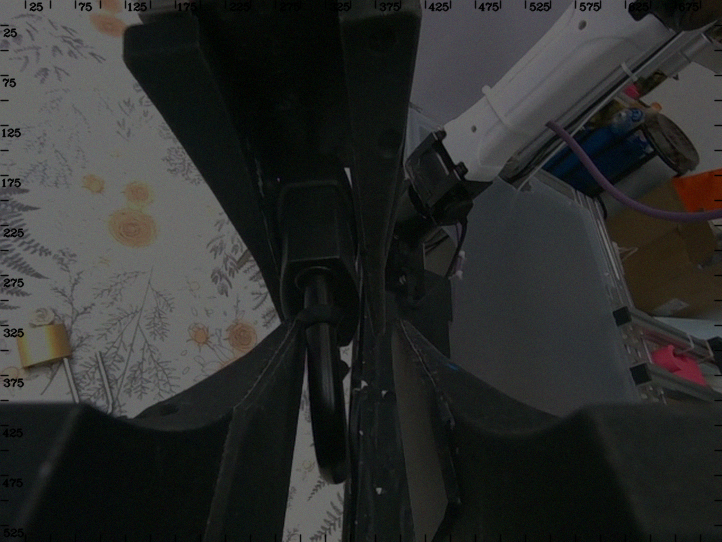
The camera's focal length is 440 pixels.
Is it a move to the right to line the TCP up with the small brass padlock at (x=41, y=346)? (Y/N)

N.

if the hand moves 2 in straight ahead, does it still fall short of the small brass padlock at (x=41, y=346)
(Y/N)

Y.

